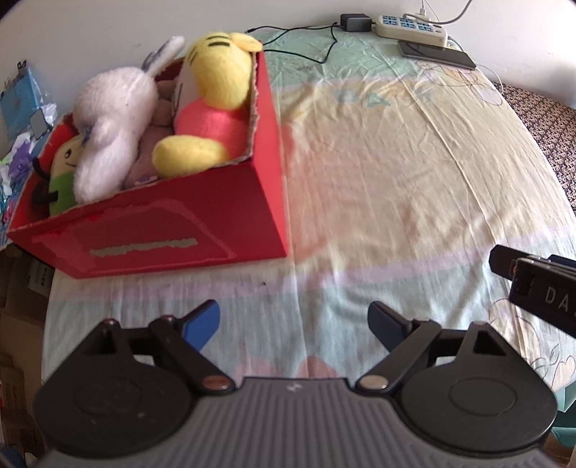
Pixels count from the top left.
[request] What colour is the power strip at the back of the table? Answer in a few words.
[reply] White
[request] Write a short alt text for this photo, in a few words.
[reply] Box of stuffed toys on a table
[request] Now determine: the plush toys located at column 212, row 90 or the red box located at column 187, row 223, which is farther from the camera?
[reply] the red box
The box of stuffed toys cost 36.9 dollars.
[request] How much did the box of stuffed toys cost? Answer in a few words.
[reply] 36.9 dollars
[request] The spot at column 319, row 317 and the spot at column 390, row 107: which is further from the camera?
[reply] the spot at column 390, row 107
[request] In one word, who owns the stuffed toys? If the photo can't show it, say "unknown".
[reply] Unknown
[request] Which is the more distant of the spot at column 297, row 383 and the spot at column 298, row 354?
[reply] the spot at column 298, row 354
